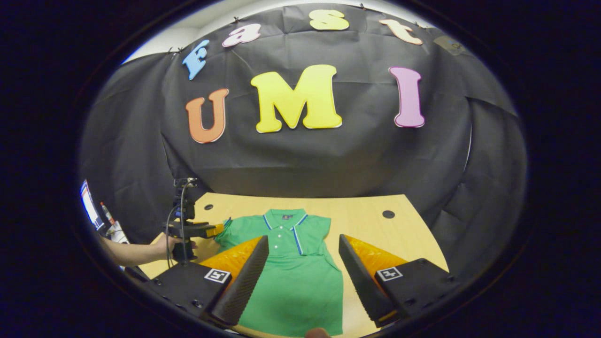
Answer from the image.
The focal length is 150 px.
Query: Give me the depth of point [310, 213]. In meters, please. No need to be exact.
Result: Its depth is about 0.61 meters.
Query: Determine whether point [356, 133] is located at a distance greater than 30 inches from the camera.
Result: Nope
